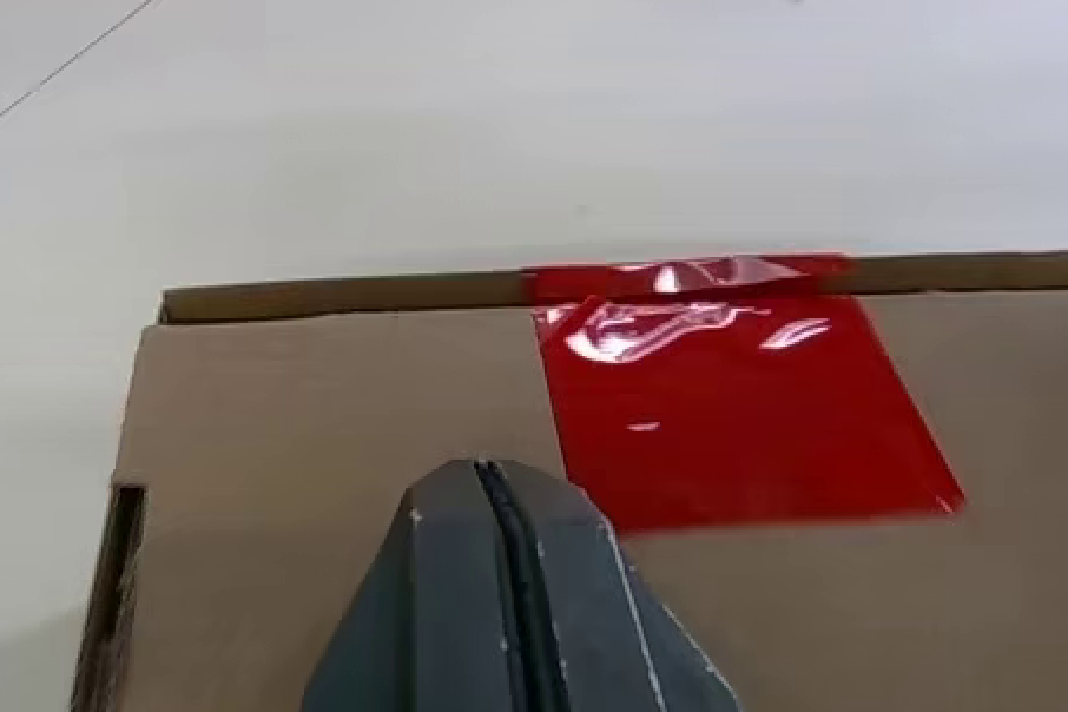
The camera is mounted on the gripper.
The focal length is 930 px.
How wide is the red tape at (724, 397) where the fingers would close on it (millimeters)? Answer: 44 mm
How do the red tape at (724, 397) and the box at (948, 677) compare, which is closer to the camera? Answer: the box
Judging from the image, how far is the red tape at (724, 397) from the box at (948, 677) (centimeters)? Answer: 4.0 cm
